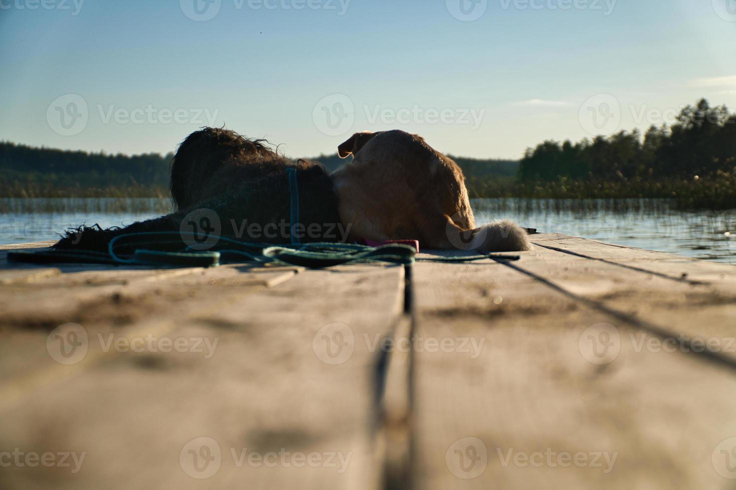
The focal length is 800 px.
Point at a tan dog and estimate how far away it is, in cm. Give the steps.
Location: (413, 196)
Edges: (339, 155), (527, 249)
Size in pixels = √((527 − 339)² + (249 − 155)²) = 210 px
Actual size ≈ 51.8 cm
Distance from the camera = focal length × actual size ÷ size in pixels = 800 × 51.8 ÷ 210 = 197.3 cm
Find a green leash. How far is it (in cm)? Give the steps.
Location: (233, 253)
Edges: (12, 253), (516, 257)
Size in pixels = √((516 − 12)² + (257 − 253)²) = 504 px
Actual size ≈ 93.2 cm
Distance from the camera = focal length × actual size ÷ size in pixels = 800 × 93.2 ÷ 504 = 147.9 cm
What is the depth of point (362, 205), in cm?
192.9
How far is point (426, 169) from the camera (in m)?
1.992
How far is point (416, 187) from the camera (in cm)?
197.8
